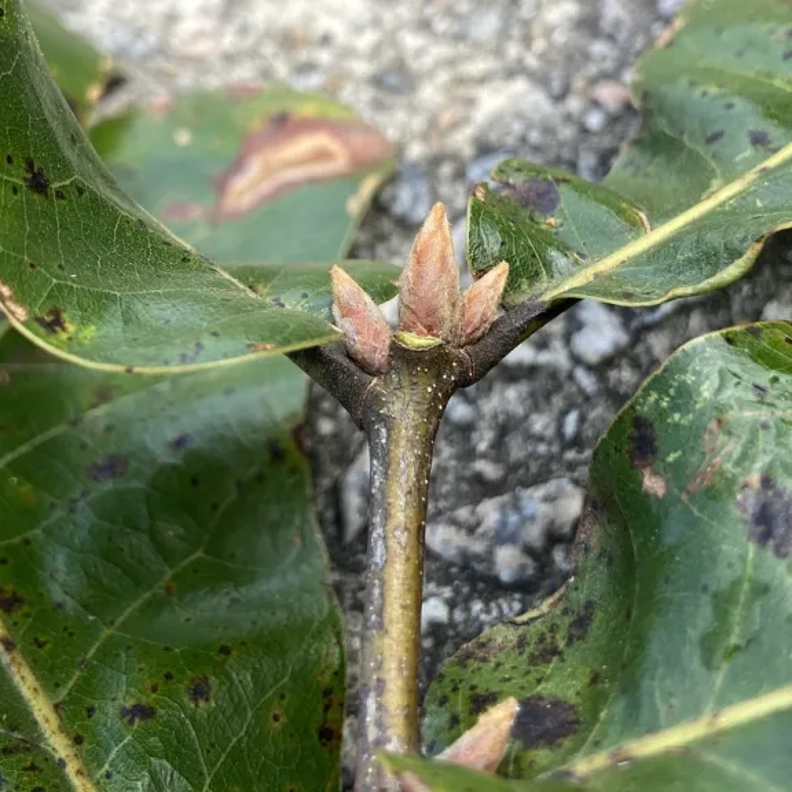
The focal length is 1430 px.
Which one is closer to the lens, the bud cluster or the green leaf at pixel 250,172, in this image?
the bud cluster
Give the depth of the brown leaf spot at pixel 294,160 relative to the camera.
11.6 cm
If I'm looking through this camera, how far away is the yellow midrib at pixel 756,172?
9.5 cm
